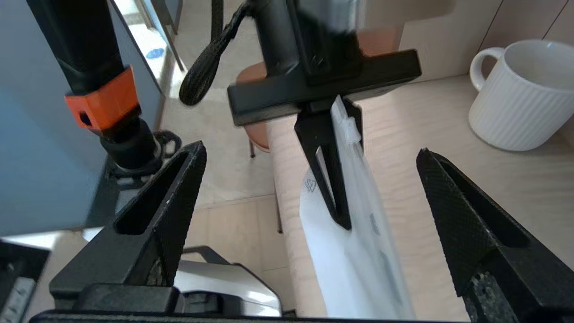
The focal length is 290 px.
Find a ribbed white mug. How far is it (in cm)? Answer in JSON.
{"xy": [520, 93], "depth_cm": 29.9}
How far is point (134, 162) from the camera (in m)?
0.55
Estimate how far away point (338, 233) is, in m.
0.18
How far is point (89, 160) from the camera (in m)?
0.93
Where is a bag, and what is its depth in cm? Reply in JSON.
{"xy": [354, 255], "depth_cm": 16.5}
